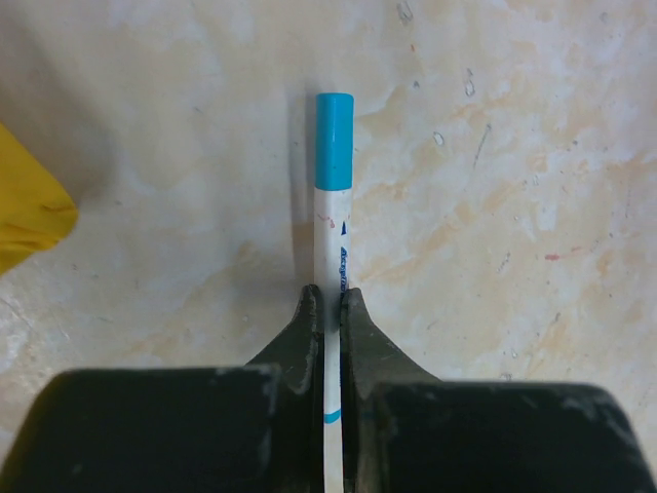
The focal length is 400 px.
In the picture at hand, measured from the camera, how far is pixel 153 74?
0.118 m

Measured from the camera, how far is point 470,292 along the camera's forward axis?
184mm

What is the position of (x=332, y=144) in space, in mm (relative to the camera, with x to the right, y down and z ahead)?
(-1, -32, 126)

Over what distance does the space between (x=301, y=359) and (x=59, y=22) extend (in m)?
0.111

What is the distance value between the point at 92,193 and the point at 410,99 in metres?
0.114

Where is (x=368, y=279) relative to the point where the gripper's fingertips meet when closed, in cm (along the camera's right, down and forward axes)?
(1.3, -0.6, 1.3)

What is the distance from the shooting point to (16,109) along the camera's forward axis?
108 millimetres

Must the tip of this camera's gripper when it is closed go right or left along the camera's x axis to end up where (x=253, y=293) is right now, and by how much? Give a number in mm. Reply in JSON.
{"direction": "left", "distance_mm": 30}

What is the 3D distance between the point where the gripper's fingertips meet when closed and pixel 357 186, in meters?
0.043

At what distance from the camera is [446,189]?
16.7 cm

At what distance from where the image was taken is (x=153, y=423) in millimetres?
32

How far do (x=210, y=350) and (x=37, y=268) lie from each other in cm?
6.0

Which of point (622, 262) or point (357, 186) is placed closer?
point (357, 186)

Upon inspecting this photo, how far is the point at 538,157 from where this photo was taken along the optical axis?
182 millimetres

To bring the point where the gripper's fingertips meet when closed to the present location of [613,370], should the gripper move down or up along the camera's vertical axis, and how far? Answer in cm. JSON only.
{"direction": "down", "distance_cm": 5.6}

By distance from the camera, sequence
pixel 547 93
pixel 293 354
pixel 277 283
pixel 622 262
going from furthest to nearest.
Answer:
1. pixel 622 262
2. pixel 547 93
3. pixel 277 283
4. pixel 293 354

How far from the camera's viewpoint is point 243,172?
0.135 m

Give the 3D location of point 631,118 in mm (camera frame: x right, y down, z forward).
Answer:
(150, -65, 199)

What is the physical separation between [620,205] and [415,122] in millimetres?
136

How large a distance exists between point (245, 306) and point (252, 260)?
0.057 ft

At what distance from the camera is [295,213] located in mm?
144

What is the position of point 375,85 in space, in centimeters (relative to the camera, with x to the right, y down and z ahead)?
(1.5, -5.9, 14.5)

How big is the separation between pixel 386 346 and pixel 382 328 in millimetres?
81

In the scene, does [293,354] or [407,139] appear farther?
[407,139]

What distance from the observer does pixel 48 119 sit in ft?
0.365

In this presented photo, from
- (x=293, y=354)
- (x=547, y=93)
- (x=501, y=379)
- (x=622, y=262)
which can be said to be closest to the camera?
(x=501, y=379)

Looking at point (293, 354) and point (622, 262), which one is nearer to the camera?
point (293, 354)
